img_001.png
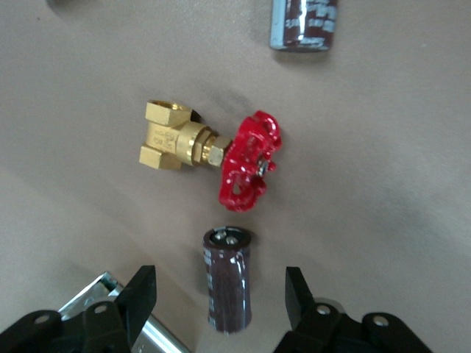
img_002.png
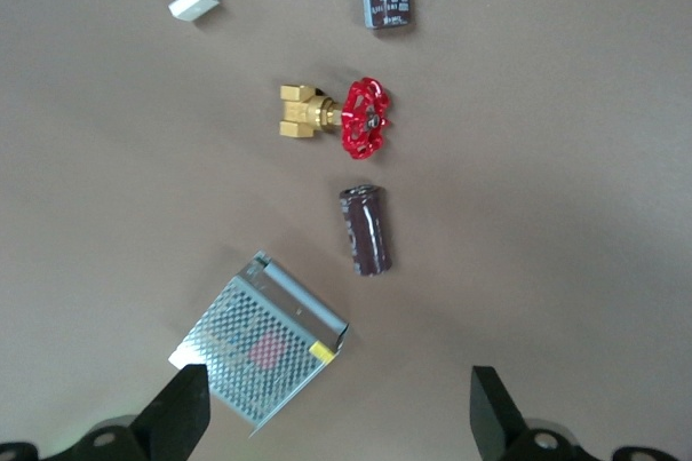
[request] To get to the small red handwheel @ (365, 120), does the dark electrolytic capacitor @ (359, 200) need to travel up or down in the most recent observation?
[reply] up
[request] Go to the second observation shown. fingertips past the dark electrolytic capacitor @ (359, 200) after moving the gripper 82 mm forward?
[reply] no
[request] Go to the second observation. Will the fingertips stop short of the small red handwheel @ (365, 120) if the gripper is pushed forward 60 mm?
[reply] yes
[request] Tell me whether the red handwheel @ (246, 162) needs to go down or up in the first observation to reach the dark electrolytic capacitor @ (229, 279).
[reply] down
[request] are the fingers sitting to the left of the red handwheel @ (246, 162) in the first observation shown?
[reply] yes
